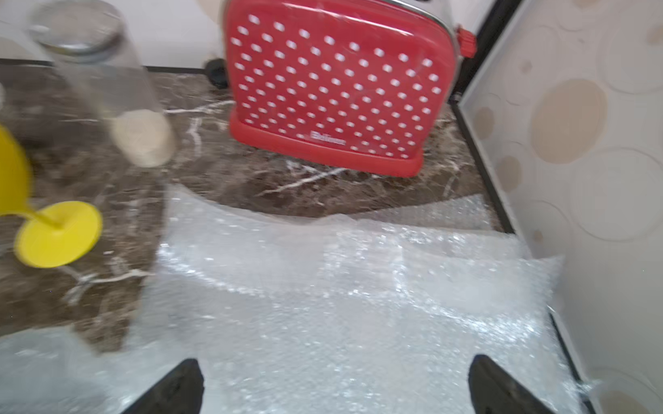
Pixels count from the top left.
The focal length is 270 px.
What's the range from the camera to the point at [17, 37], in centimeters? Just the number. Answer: 42.0
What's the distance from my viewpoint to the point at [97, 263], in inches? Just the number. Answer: 11.5
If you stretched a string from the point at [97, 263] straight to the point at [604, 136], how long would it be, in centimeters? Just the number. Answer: 59.7
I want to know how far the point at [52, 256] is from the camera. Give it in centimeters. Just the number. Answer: 28.8
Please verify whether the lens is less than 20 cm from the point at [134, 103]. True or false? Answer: False
